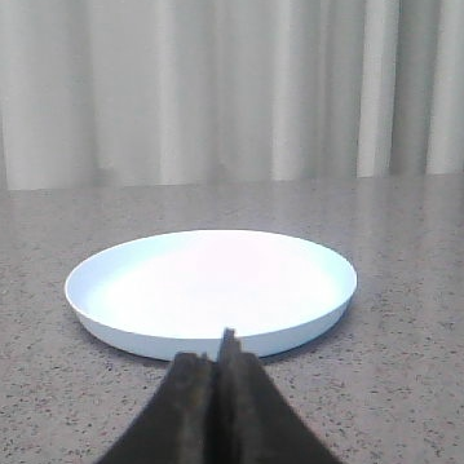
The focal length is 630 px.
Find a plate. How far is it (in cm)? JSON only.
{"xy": [212, 290], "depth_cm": 43.4}
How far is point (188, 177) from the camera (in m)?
0.755
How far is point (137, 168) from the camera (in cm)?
76.1
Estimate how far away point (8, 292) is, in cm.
44.3
